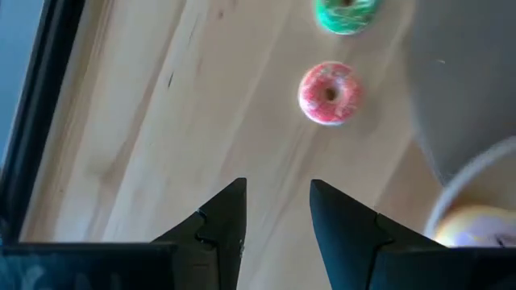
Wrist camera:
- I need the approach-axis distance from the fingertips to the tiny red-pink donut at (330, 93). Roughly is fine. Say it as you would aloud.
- Eleven centimetres.
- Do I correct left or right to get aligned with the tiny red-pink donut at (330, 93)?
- Right.
